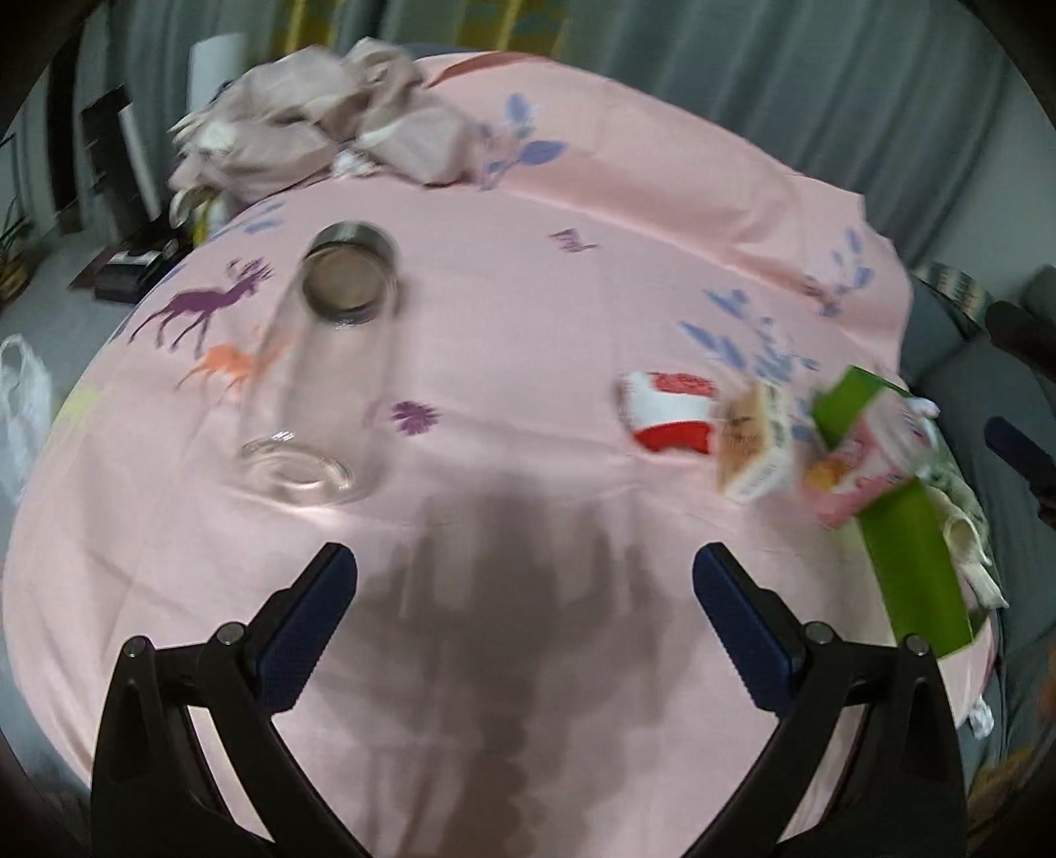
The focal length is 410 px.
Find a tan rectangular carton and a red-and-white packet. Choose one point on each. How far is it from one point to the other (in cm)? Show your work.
Tan rectangular carton: pixel (756, 443), depth ≈ 21.9 cm
Red-and-white packet: pixel (666, 416), depth ≈ 23.0 cm
Difference in the image plane ≈ 5.9 cm
Depth difference = 23.0 − 21.9 = 1.1 cm
Straight-line distance = √(difference in the image plane² + depth difference²) = √(5.9² + 1.1²) = 6.0 cm
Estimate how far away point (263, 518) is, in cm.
15.7
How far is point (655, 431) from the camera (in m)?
0.233
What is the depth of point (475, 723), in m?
0.132
